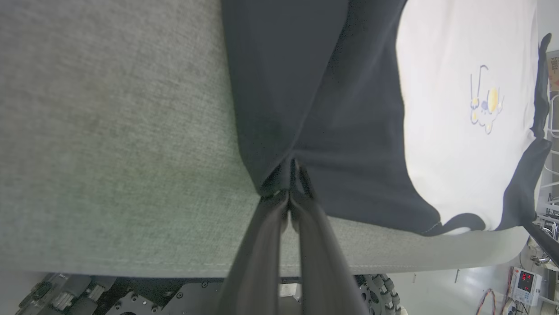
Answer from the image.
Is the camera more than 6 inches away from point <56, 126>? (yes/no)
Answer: No.
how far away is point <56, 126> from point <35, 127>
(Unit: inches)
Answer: 0.2
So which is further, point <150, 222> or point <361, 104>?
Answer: point <361, 104>
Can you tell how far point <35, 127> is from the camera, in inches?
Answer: 2.9
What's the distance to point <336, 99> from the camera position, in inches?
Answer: 5.1
